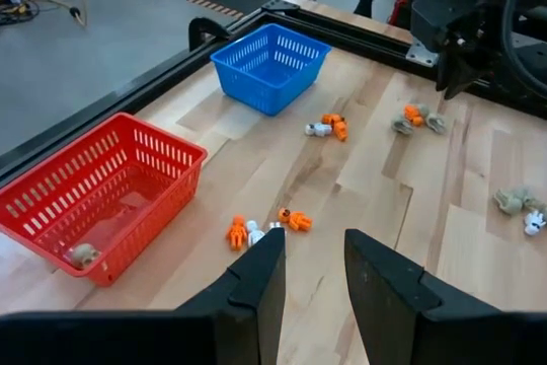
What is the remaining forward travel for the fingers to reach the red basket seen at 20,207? 15.5 cm
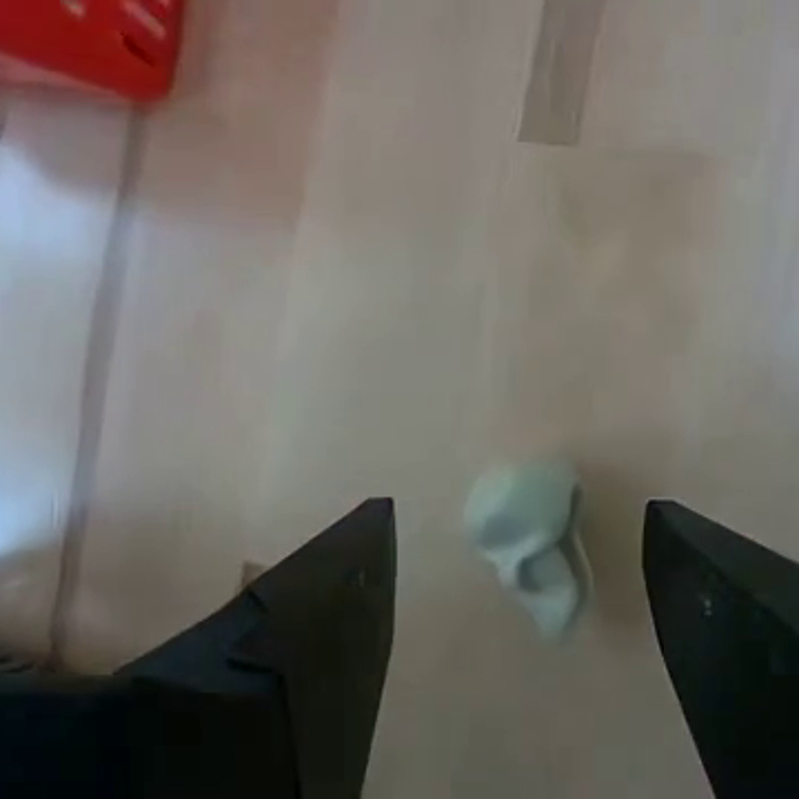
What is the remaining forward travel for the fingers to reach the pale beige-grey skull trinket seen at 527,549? 2.0 cm
